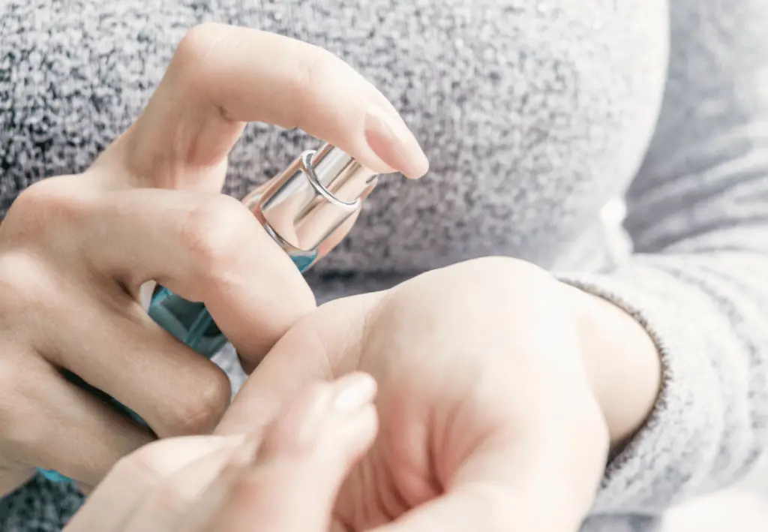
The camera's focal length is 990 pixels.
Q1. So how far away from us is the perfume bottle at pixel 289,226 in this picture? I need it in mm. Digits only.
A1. 224

